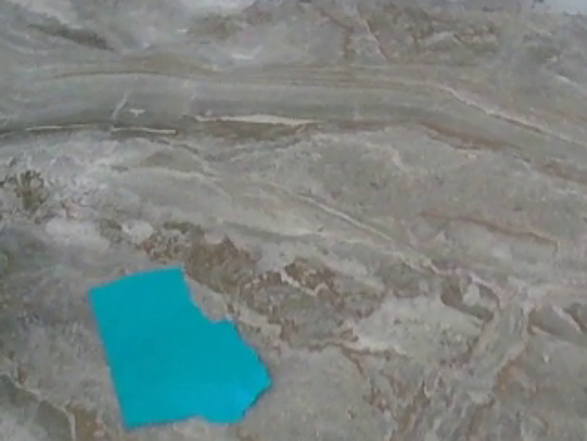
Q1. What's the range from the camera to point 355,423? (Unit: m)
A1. 0.284 meters.

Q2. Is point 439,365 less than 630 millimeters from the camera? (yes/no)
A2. Yes.

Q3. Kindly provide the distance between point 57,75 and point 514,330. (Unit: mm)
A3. 312 millimeters.

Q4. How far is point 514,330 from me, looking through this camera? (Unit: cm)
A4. 29.9 centimeters.

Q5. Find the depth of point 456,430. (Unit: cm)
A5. 27.4 centimeters.

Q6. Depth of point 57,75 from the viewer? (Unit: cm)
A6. 45.9 centimeters.

